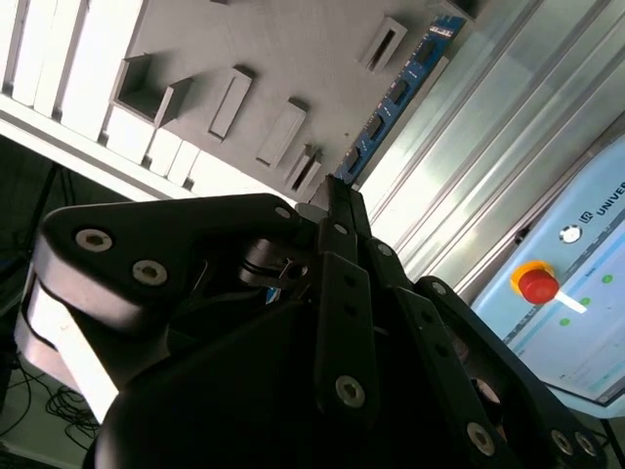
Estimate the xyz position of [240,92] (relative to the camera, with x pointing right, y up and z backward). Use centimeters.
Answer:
(-5.3, 10.5, -29.0)

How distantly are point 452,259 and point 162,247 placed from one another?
1.105 feet

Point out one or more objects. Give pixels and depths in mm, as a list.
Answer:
- tray [292, 50]: 283 mm
- ram [400, 89]: 168 mm

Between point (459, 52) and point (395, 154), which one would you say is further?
point (395, 154)

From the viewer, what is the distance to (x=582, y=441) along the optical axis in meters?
0.085

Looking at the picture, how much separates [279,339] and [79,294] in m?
0.038

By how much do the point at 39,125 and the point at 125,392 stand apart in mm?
354

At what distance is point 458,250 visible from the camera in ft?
1.202

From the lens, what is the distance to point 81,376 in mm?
70

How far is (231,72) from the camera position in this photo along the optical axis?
0.922ft

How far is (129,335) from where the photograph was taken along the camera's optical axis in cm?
7.1

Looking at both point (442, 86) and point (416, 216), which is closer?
point (442, 86)

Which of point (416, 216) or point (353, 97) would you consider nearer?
point (353, 97)

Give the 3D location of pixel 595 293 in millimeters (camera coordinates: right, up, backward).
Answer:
(260, -56, -350)

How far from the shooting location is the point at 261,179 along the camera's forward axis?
13.11 inches

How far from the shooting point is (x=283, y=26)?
275mm

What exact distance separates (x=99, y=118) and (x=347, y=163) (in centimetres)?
25.2

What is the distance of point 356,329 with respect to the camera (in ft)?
0.265
